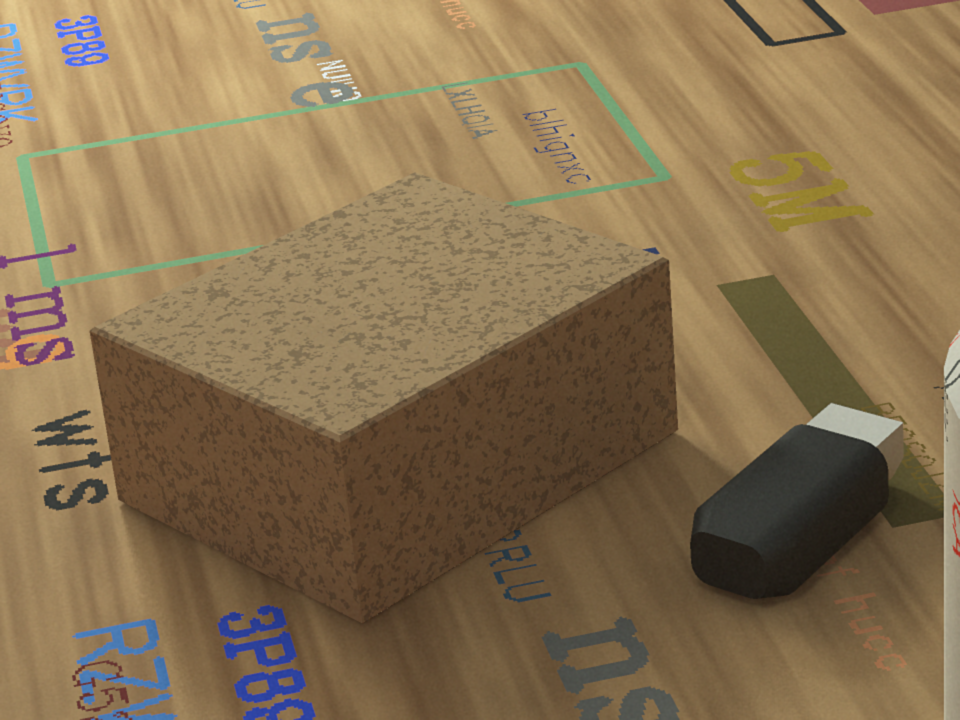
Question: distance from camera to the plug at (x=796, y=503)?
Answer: 48.0 centimetres

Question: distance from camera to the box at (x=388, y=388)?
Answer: 48.0 centimetres

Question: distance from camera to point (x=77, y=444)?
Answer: 55.2 centimetres

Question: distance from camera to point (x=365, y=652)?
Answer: 47.7 centimetres

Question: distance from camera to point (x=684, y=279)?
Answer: 59.6 centimetres

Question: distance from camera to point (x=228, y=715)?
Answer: 46.4 centimetres

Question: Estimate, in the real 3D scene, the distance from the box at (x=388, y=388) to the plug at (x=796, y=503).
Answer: 7.6 centimetres

